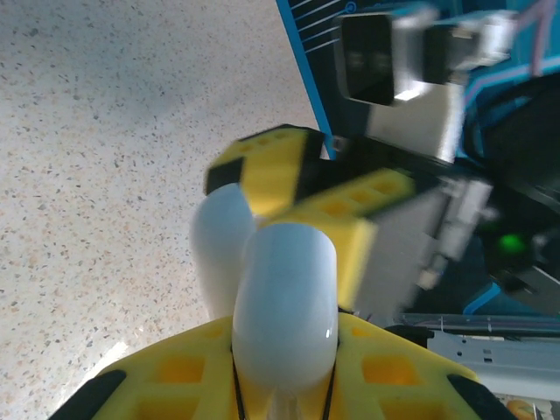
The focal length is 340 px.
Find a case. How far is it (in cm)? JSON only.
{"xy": [284, 298], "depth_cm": 6.1}
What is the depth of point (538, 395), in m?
0.364
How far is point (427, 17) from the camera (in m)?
0.143
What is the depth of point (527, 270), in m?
0.212
